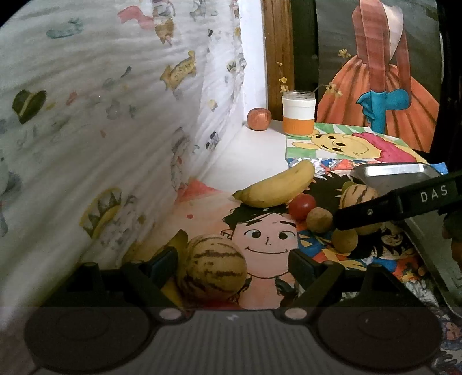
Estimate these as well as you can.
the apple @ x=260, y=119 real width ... 6.3 centimetres
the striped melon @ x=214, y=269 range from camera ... 12.9 centimetres
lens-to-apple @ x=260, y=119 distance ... 50.2 centimetres
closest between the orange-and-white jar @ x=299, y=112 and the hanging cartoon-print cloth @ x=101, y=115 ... the hanging cartoon-print cloth
